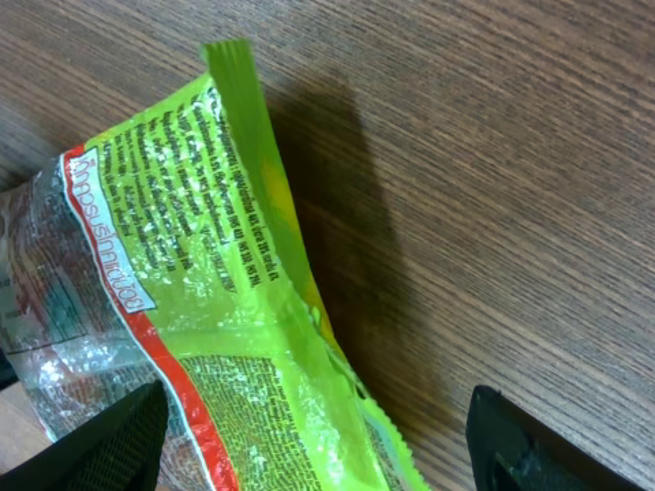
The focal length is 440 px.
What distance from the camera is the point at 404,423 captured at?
0.144 metres

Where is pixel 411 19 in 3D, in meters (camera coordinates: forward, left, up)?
(0.103, -0.020, 0.053)

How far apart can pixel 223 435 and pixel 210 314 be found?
0.048 metres

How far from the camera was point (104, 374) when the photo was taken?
0.151m

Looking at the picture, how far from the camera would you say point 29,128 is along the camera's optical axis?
0.511 feet

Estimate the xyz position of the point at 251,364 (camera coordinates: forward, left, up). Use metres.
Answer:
(0.127, 0.022, -0.034)

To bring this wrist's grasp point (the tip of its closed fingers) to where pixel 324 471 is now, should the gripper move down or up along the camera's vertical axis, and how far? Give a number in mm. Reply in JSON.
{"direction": "down", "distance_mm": 33}

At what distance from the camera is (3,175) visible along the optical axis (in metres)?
0.169

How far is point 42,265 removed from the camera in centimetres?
14.3

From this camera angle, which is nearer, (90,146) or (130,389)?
(90,146)

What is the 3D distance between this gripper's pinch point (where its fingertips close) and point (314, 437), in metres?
0.040

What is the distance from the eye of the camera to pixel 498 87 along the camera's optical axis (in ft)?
0.335

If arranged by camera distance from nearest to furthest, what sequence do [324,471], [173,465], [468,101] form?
1. [468,101]
2. [324,471]
3. [173,465]

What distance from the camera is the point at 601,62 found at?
0.094m

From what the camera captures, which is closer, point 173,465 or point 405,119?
point 405,119

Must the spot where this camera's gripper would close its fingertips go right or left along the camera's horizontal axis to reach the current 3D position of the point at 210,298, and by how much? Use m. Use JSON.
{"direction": "left", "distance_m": 0.029}

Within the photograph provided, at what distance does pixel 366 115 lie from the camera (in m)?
0.114

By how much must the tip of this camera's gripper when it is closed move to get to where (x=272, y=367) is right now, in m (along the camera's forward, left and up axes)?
(0.030, 0.013, 0.000)

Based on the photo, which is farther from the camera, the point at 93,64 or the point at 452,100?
the point at 93,64

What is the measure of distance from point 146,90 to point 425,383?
0.407 ft

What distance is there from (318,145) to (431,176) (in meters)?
0.032

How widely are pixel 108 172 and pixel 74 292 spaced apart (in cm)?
4.6

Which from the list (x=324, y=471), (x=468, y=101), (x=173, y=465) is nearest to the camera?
(x=468, y=101)

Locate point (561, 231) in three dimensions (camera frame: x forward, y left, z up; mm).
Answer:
(108, -57, 3)

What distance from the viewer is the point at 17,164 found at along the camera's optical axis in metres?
0.165

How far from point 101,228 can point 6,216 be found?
5.2cm

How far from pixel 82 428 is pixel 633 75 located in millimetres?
124
